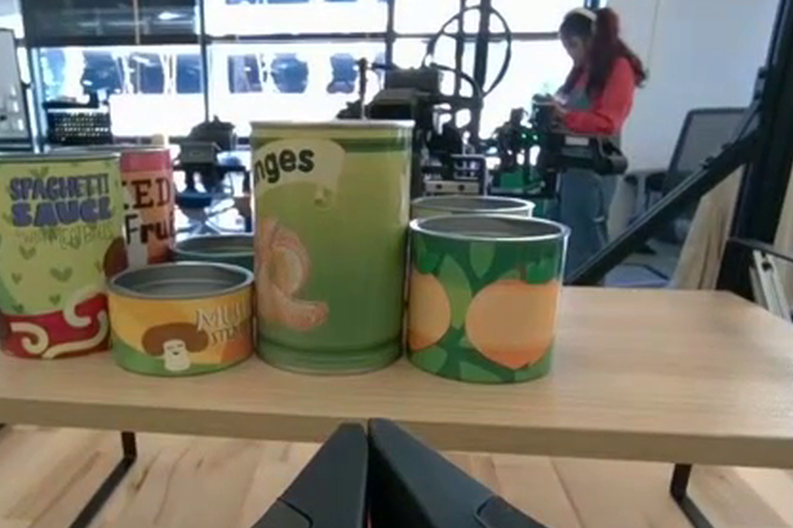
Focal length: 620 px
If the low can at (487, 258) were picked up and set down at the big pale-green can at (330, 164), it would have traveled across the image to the left.
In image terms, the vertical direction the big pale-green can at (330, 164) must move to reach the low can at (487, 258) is down.
